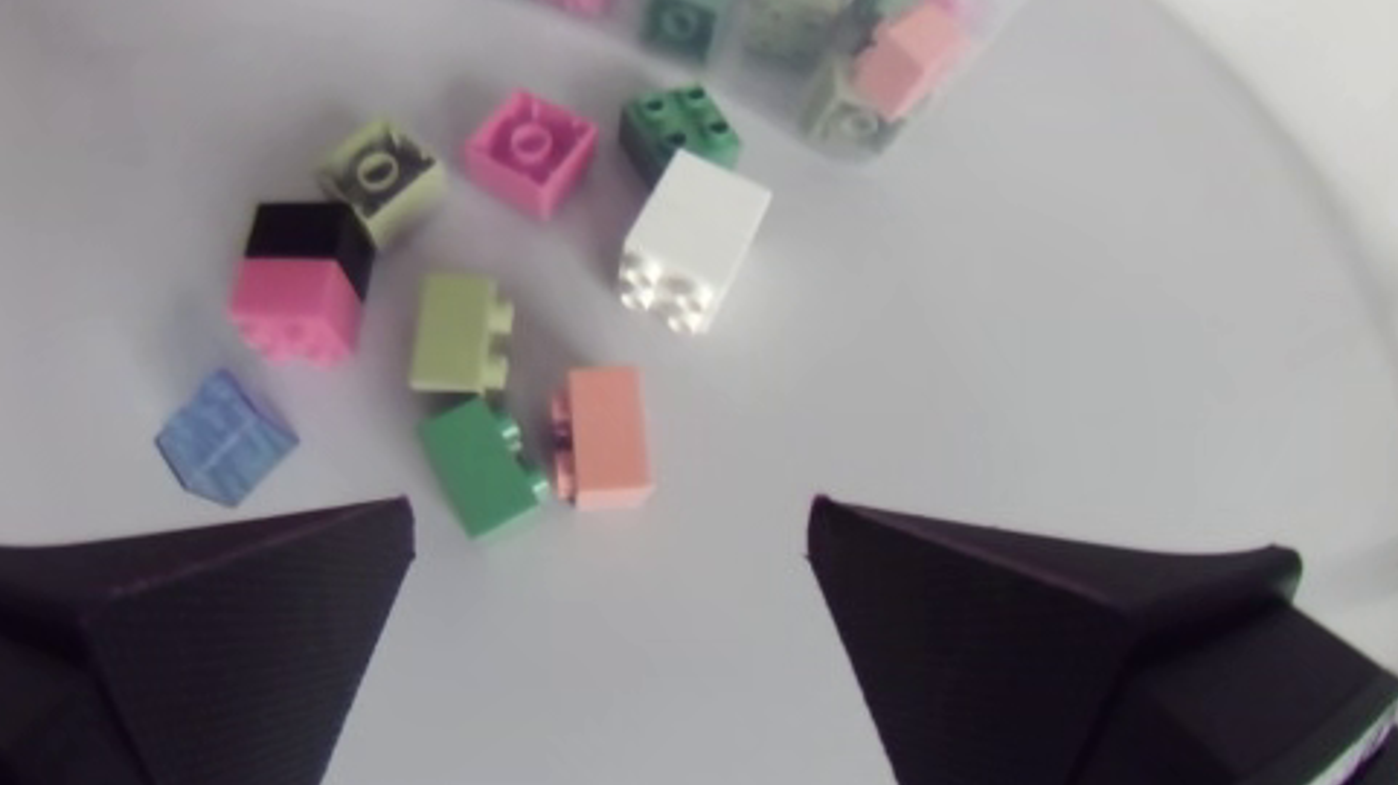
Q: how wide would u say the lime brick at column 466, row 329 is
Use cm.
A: Probably around 2.4 centimeters.
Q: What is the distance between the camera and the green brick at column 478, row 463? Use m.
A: It's roughly 0.156 meters from the lens.
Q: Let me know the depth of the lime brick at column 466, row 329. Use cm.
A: Maybe 16.8 centimeters.
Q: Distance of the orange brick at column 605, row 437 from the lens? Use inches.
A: It's 6.3 inches away.
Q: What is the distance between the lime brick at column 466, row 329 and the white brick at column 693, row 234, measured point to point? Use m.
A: roughly 0.069 meters
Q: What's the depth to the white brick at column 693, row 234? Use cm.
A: Looks like 18.5 centimeters.
